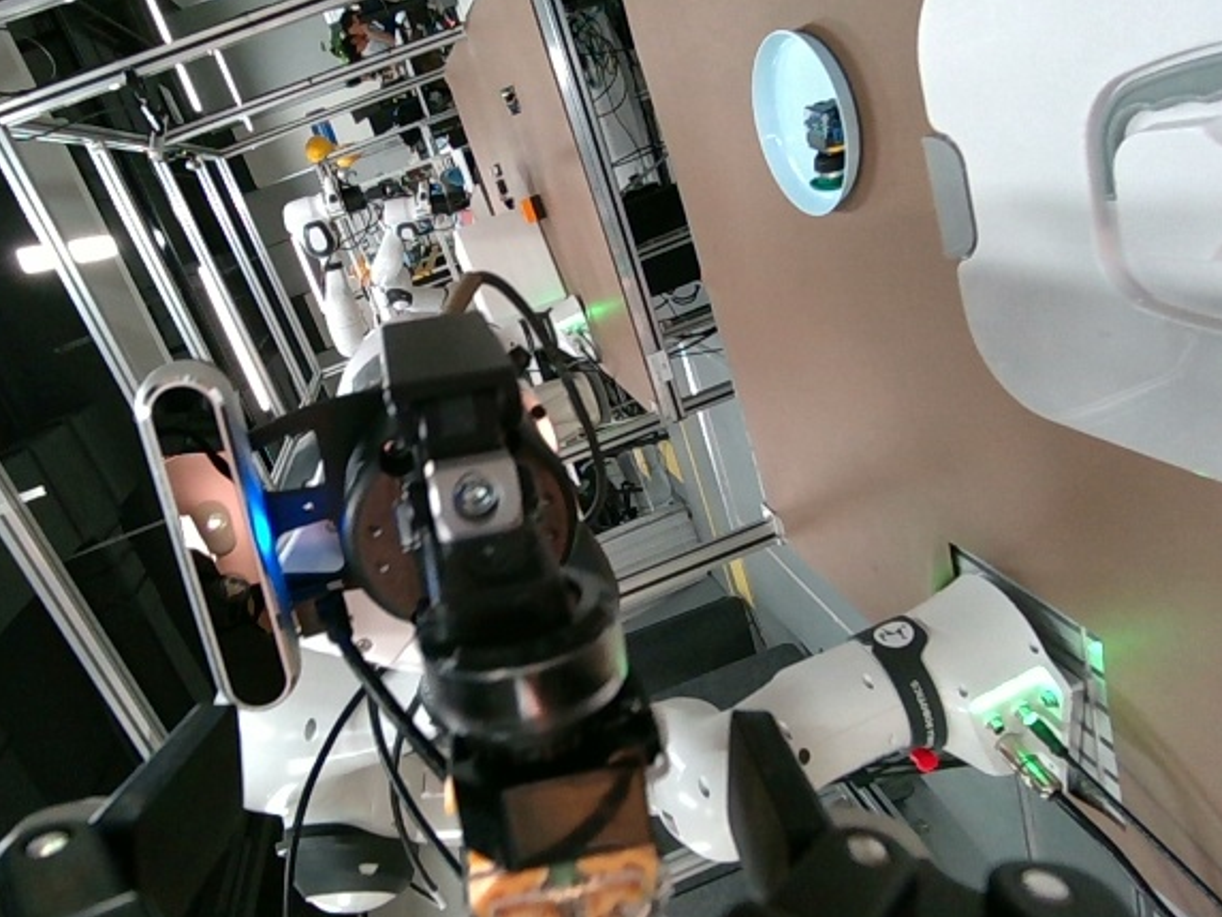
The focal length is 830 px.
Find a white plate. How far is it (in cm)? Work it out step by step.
Location: (800, 75)
Edges: (788, 31), (824, 211)
Size in pixels = √((824 - 788)² + (211 - 31)²) = 184 px
Actual size ≈ 17.2 cm
Depth = focal length × actual size / size in pixels = 830 × 17.2 / 184 = 77.6 cm
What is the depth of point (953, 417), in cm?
77.4
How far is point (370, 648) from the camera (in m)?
0.32
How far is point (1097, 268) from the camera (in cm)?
33.6
